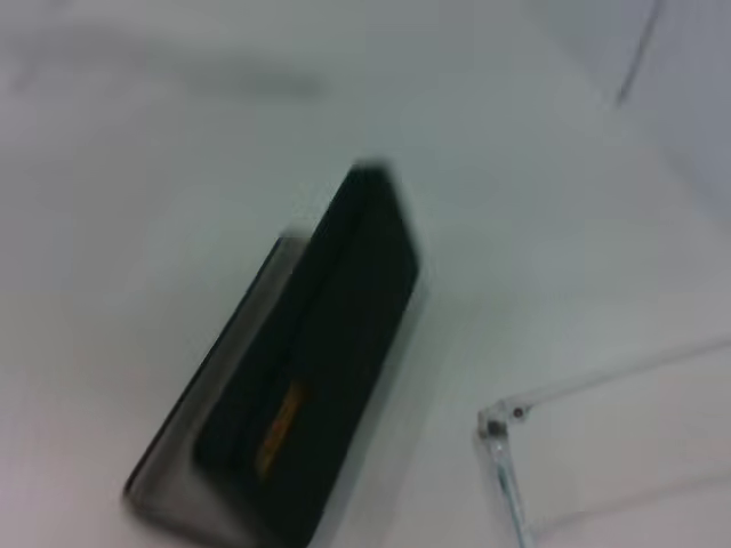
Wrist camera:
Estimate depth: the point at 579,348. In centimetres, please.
36.0 centimetres

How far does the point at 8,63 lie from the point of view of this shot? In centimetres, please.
48.9 centimetres

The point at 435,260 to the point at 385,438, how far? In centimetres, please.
11.3 centimetres

